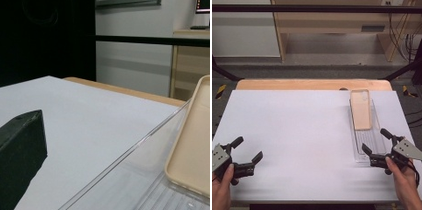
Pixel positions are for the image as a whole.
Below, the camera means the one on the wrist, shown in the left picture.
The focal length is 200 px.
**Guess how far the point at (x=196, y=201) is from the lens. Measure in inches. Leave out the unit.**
7.8

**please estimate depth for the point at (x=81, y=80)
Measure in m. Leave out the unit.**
0.758

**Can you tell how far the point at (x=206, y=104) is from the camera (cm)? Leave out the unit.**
26.9

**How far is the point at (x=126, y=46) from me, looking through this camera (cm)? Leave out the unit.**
168.9

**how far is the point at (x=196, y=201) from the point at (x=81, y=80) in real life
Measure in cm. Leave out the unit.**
61.8

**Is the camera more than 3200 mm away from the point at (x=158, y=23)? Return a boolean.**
false

